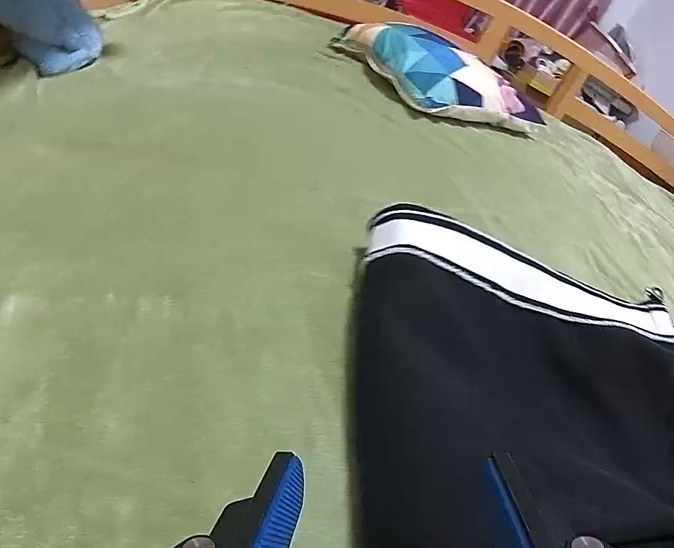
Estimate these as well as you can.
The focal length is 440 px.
camera to the patterned pillow at pixel (435, 76) distance pls
In inches, please.
25.4 in
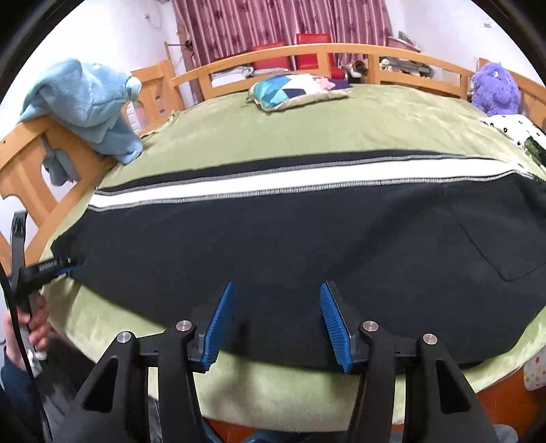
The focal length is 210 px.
camera to the spot at (205, 88) distance pls
In inches, please.
36.7 in
